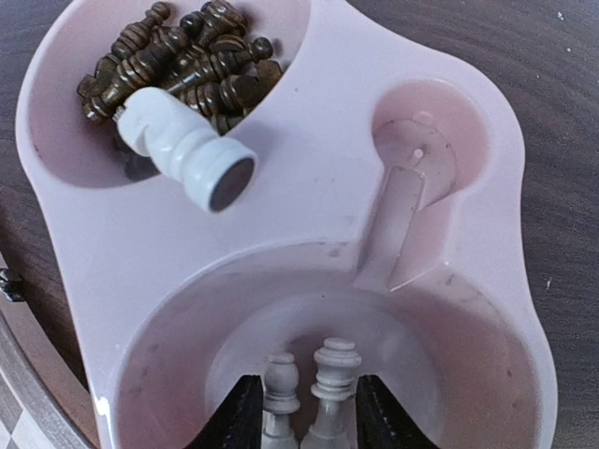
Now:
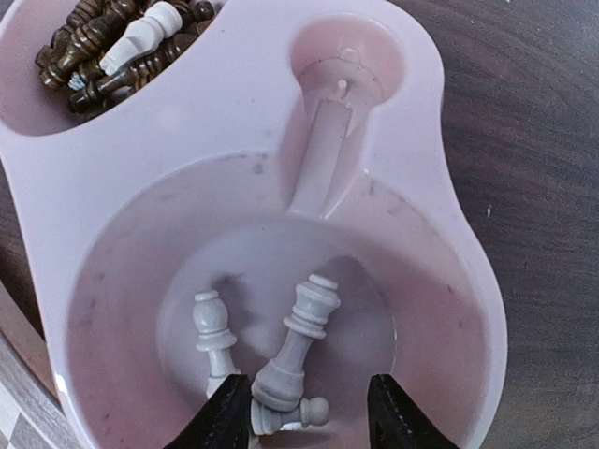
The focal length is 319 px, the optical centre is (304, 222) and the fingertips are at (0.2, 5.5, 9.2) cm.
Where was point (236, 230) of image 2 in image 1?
[295, 297]
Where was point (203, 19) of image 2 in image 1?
[261, 58]
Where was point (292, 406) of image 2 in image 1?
out of view
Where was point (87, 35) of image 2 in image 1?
[134, 68]
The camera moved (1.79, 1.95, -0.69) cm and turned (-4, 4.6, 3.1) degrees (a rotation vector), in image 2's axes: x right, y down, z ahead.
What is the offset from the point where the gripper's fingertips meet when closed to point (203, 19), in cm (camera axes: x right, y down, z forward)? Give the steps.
Same point in image 1: (261, 58)
Lens distortion: too large to triangulate
Depth by eye ~ 12.4 cm
Right of the camera ~ -4.7 cm
Down from the camera ~ -9.6 cm
Offset = (right, down, depth) - fingertips = (-4.7, -9.6, 12.4) - (0.2, 5.5, 9.2) = (-4.9, -15.1, 3.2) cm
If I closed now, would that point be between the fingertips? no
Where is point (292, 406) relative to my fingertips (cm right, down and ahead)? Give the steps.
Same point in image 1: out of view, so can't triangulate
Depth by eye ~ 9.5 cm
Right of the camera ~ -0.4 cm
Down from the camera ~ 6.2 cm
Offset = (right, down, depth) - fingertips = (-0.4, 6.2, 9.5) - (0.2, 5.5, 9.2) = (-0.6, 0.7, 0.3) cm
If I closed now, would that point be between the fingertips? yes
